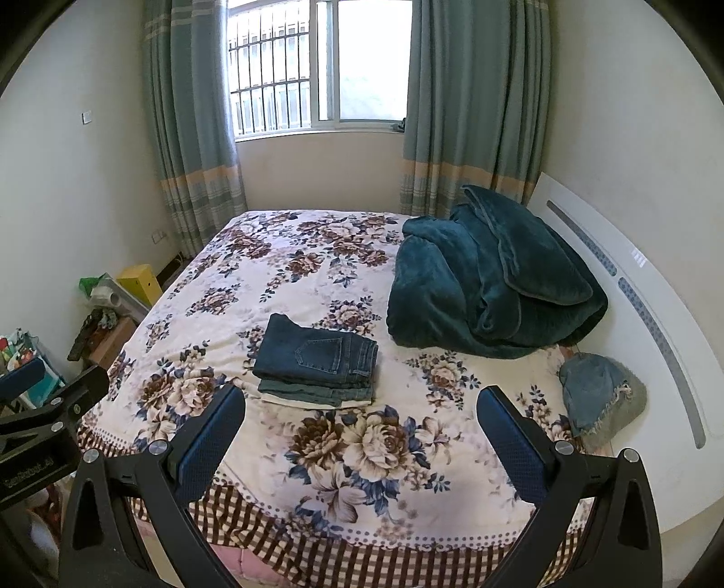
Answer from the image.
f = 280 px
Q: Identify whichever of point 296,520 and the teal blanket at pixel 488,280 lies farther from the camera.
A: the teal blanket at pixel 488,280
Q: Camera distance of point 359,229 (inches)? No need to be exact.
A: 56 in
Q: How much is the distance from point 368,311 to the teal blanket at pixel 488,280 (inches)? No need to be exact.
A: 17 in
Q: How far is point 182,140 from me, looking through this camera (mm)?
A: 1410 mm
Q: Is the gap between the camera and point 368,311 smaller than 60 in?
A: yes
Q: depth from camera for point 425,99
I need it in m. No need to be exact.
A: 1.19 m
